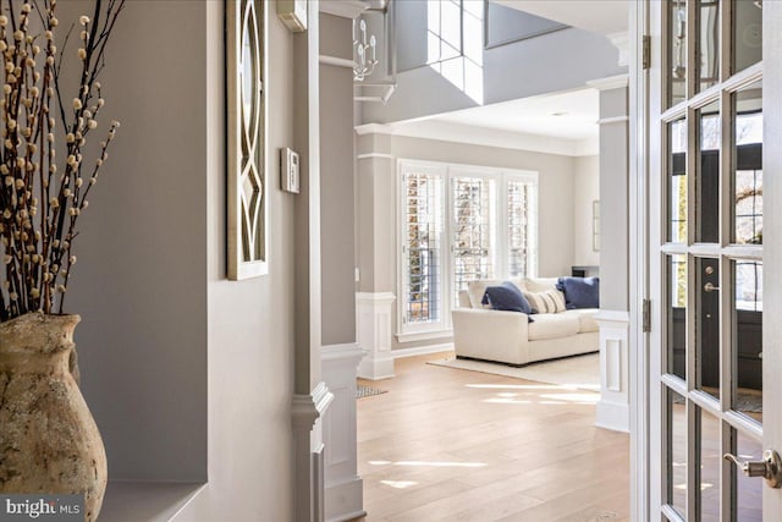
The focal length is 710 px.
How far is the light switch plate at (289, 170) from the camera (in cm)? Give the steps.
Opposite edges: (290, 148), (289, 193)
True span ~ 11.7 cm
Span in the image = sqrt((290 - 289)**2 + (193 - 148)**2) = 45 px
Distance = focal length * true span / span in the image = 710 * 11.7 / 45 = 184.6 cm
